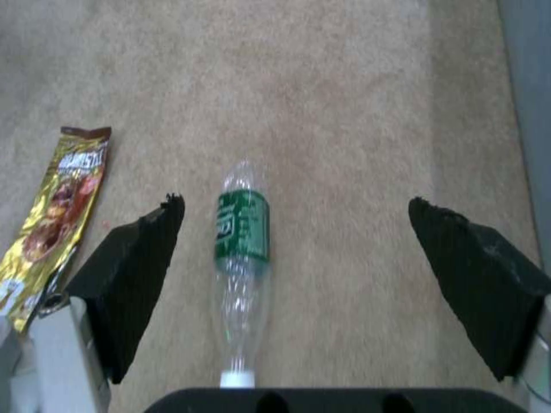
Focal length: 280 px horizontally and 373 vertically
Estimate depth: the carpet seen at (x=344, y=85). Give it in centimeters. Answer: 43.3 cm
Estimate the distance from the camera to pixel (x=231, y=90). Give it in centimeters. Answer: 43.0 cm
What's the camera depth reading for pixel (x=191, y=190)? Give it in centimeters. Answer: 36.0 cm
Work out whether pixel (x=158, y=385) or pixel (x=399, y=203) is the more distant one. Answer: Pixel (x=399, y=203)
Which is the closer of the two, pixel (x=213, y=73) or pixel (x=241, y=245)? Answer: Pixel (x=241, y=245)
